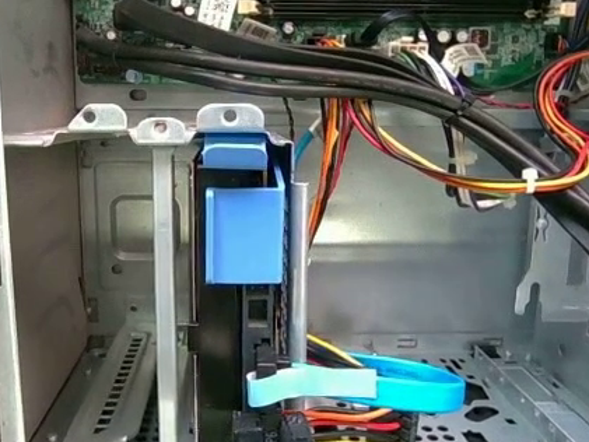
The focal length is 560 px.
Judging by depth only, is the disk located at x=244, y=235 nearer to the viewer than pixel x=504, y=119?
Yes.
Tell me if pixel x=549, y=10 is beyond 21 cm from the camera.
Yes.
